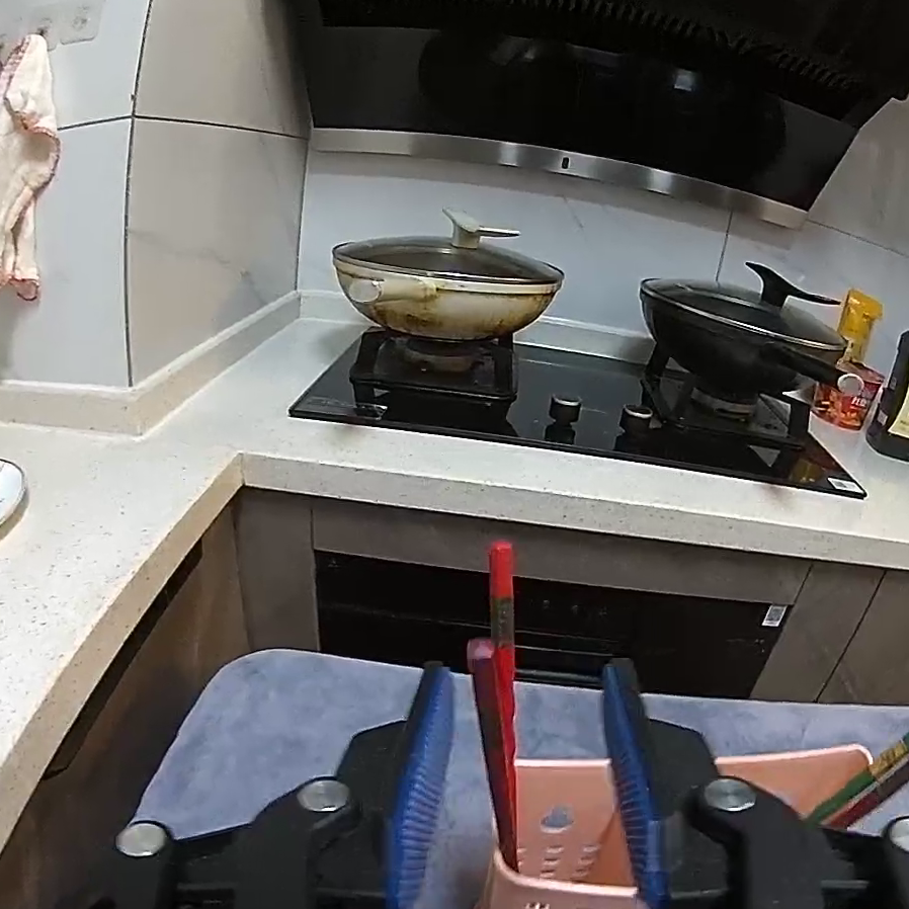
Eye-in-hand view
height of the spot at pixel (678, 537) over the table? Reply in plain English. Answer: Its height is 2.9 centimeters.
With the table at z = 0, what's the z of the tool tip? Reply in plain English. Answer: The drop is 26.4 centimeters.
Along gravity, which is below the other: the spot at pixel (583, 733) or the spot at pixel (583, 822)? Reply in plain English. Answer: The spot at pixel (583, 733) is lower.
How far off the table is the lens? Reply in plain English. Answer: The camera is at 35.8 centimeters.
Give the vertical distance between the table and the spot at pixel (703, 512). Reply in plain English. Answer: Its height is 6.2 centimeters.
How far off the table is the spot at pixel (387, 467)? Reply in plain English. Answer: It's 7.1 centimeters up.
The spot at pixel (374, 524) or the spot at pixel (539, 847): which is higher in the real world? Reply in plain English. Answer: The spot at pixel (539, 847) is higher.
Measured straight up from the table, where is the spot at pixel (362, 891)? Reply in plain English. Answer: It's 28.3 centimeters up.
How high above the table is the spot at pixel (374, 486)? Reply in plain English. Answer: It's 5.0 centimeters up.
